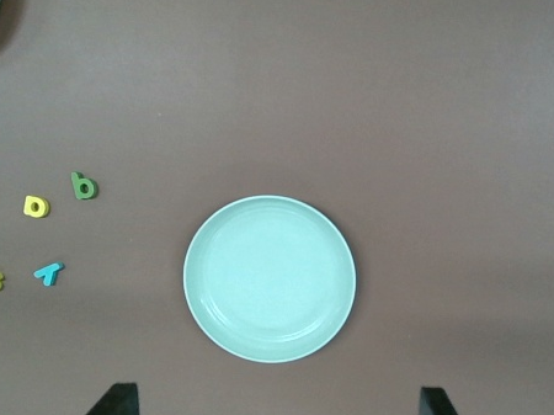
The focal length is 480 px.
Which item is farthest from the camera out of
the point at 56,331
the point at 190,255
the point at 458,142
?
the point at 56,331

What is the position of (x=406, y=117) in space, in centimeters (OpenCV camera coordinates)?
(14.6, -10.1, 52.8)

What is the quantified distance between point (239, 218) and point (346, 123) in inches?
6.45

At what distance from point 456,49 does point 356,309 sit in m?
0.316

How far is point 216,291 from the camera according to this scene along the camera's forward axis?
0.577m

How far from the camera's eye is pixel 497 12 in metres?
0.502

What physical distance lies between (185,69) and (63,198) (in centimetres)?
21.5

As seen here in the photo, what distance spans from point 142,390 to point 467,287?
426 mm

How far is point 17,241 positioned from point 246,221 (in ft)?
0.947

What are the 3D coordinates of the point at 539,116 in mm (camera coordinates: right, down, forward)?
(292, -102, 509)

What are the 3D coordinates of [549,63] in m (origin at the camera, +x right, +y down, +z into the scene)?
(0.298, -0.158, 0.501)

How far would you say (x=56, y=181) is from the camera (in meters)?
0.591

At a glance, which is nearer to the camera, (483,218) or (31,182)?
(483,218)

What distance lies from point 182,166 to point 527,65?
1.324 ft

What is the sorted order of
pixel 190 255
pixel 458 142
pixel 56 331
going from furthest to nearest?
pixel 56 331, pixel 190 255, pixel 458 142

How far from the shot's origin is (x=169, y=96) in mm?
560

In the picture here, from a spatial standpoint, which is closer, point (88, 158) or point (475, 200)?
point (475, 200)

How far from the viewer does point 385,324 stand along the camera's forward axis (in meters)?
0.561

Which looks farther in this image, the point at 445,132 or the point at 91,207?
the point at 91,207

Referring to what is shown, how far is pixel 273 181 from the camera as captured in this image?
55.7 centimetres

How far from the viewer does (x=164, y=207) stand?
0.578 meters

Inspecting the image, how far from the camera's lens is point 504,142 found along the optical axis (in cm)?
51.7

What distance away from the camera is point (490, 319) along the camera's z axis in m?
0.544
